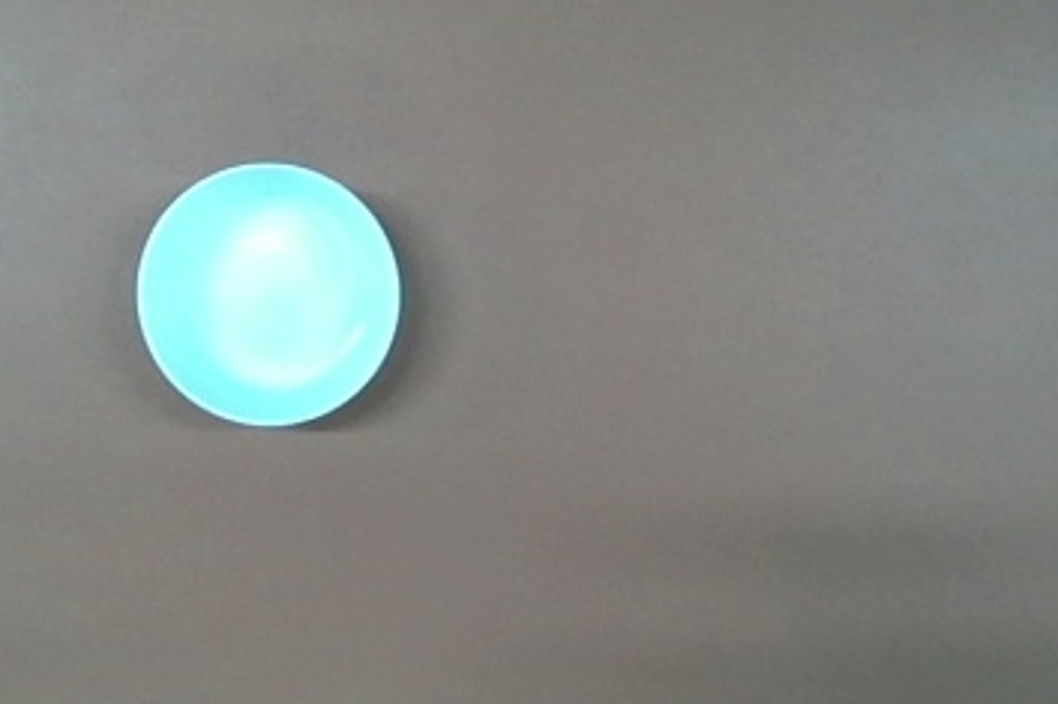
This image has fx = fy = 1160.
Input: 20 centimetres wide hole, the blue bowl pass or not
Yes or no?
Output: Yes
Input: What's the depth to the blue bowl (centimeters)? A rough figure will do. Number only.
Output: 57
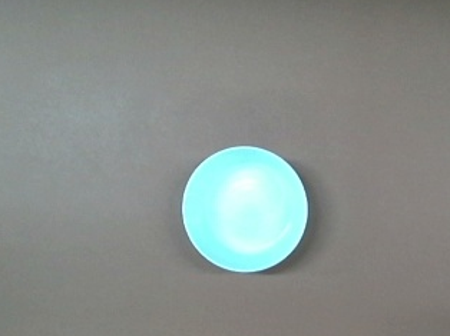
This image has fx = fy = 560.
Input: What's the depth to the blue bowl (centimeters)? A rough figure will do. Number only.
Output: 57
